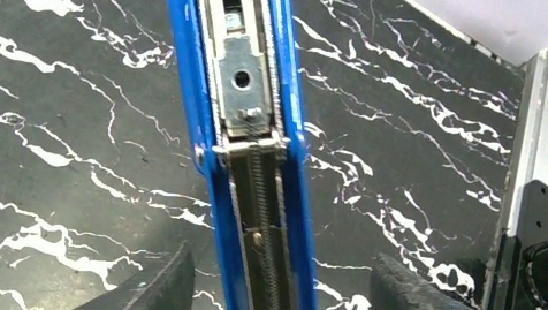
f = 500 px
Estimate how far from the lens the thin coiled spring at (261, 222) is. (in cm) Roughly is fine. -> 12 centimetres
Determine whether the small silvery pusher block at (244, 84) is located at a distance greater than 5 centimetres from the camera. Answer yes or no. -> yes
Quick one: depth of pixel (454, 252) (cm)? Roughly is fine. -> 41 centimetres
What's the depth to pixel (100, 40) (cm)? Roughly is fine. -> 39 centimetres
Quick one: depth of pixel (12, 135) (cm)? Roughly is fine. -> 33 centimetres
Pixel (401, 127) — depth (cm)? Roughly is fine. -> 45 centimetres
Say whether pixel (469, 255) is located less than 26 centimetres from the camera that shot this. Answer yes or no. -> no
